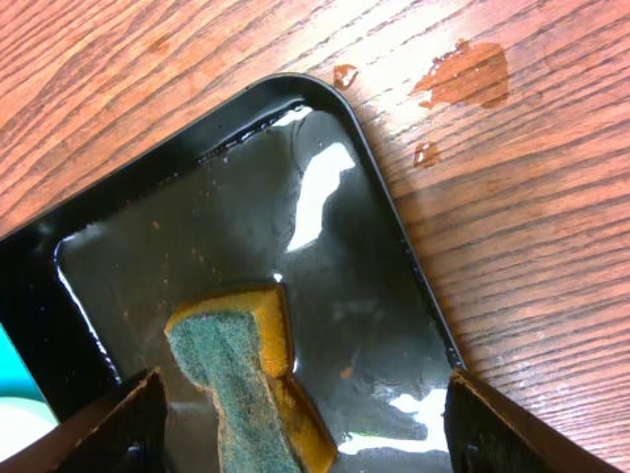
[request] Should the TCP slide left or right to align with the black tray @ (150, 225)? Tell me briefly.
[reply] From what I can see, left.
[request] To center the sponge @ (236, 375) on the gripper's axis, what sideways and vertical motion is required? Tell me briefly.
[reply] You'd move 2.9cm left and 5.9cm down.
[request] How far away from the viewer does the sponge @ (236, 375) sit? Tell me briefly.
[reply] Roughly 18.2cm.
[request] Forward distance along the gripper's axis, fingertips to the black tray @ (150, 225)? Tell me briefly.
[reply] About 11.9cm along the axis.
